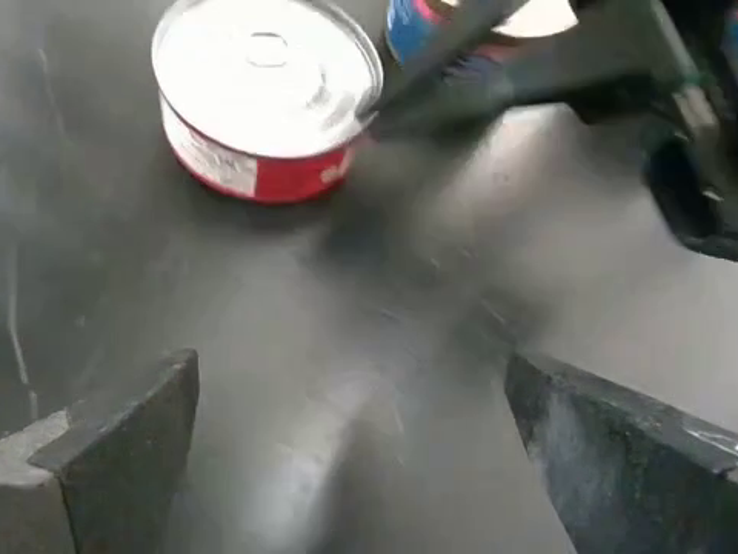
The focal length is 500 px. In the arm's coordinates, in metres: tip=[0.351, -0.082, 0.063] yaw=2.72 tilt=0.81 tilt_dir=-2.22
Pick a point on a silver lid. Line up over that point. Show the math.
Silver lid: pixel (266, 63)
Where the gripper would land: (298, 417)
Gap right in the image ~ -0.021 m
Gap up in the image ~ 0.108 m
Image right, in the arm's axes = (cos(yaw), sin(yaw)) = (cos(2.72), sin(2.72)) = (-0.912, 0.409)
Image up, in the arm's axes = (-sin(yaw), cos(yaw)) = (-0.409, -0.912)
Move = gap right * image right + gap up * image up = -0.021 * (-0.912, 0.409) + 0.108 * (-0.409, -0.912) = (-0.025, -0.107) m
Goal = tip + move = (0.351, -0.082) + (-0.025, -0.107) = (0.326, -0.189) m
Distance to move = sqrt((-0.025)**2 + (-0.107)**2) = 0.110 m
Lined up to begin with (within 0.02 m)? 0.110 >= 0.02, so no
